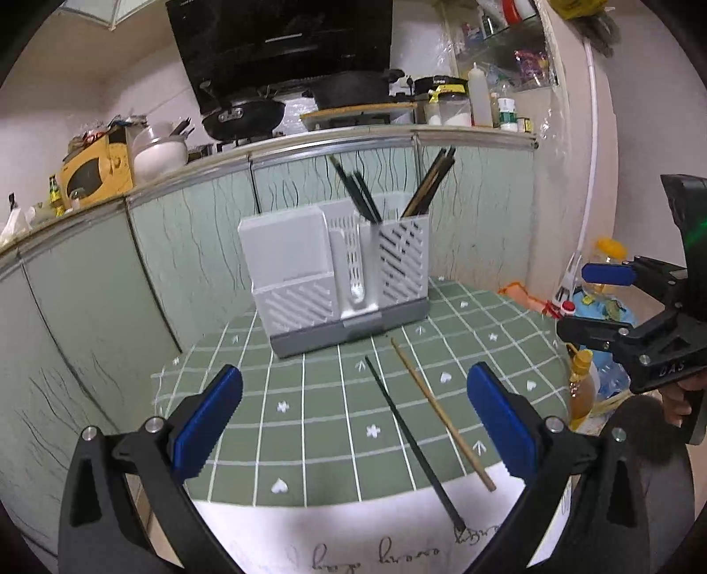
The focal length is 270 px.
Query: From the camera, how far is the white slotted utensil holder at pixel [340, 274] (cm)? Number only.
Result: 34.2
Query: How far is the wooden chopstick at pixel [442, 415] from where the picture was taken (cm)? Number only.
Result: 25.0
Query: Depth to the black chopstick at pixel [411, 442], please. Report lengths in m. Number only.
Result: 0.233
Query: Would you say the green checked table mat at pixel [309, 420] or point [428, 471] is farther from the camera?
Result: green checked table mat at pixel [309, 420]
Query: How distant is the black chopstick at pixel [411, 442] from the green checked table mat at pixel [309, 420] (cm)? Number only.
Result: 11.1
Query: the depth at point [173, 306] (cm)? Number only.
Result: 78.5
